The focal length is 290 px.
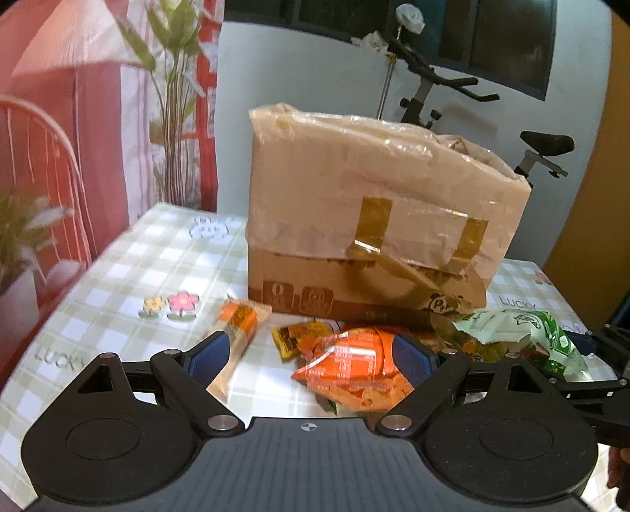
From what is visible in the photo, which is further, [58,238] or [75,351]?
[58,238]

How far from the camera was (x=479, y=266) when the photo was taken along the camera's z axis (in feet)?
0.966

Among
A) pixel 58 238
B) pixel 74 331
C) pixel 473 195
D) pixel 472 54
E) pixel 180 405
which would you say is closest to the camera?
pixel 180 405

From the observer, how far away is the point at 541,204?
3.364 feet

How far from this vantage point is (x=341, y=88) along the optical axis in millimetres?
1312

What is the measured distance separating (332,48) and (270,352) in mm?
1428

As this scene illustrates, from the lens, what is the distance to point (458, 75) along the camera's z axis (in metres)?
1.159

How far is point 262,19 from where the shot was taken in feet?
3.074

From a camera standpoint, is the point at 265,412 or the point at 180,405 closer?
the point at 180,405

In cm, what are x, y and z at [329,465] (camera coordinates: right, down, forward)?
(0.4, 3.8, 4.7)

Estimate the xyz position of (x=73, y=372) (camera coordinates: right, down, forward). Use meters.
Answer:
(-0.261, 0.119, 0.231)

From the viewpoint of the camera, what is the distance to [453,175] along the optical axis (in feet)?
0.773

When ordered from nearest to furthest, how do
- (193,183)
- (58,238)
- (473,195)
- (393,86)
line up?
(473,195) < (58,238) < (193,183) < (393,86)

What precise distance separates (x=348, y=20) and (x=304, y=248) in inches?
64.69

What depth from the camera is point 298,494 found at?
0.130 ft

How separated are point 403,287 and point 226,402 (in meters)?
0.223

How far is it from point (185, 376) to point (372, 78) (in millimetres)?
1754

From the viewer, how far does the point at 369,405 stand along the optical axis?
195 mm

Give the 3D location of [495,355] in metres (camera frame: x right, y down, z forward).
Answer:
(0.144, 0.070, 0.187)

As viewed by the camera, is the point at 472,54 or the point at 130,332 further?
the point at 472,54

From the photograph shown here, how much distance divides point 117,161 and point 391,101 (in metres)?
1.576

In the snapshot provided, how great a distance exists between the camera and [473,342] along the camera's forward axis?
0.680ft

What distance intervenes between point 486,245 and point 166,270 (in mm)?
417
